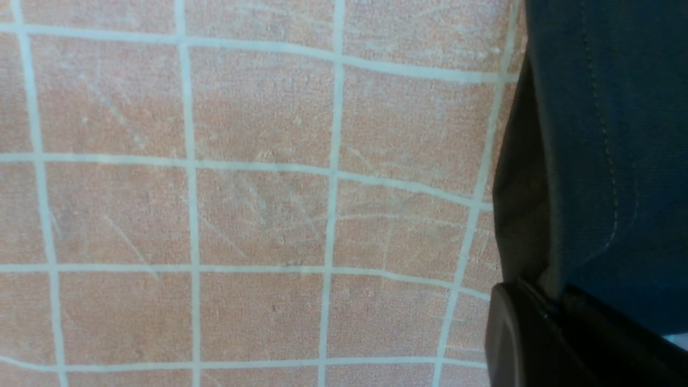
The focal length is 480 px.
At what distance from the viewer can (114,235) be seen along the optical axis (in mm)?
173

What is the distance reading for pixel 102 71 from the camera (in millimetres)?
153

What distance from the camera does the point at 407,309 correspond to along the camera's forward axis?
191 mm

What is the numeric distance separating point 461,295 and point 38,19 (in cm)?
17.1

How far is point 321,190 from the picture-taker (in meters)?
0.172

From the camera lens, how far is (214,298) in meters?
0.184

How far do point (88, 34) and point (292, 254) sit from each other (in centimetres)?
9.7

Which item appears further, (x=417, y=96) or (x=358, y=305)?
(x=358, y=305)

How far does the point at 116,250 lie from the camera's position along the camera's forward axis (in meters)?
0.175

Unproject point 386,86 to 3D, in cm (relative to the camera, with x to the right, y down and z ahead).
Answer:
(1.3, -3.7, 15.9)

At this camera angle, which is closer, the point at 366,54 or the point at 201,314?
the point at 366,54

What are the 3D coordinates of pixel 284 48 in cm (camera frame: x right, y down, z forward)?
(-1.9, -4.7, 15.2)

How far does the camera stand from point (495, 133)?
166 millimetres

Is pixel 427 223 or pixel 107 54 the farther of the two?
pixel 427 223

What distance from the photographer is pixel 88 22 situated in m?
0.147

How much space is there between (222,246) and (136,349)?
55 millimetres

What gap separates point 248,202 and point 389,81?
6.4cm

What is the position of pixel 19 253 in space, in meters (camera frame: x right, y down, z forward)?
(-0.115, 0.019, 0.171)

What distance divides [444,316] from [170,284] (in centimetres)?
10.6

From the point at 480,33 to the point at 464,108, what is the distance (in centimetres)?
2.4

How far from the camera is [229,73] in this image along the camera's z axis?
155mm
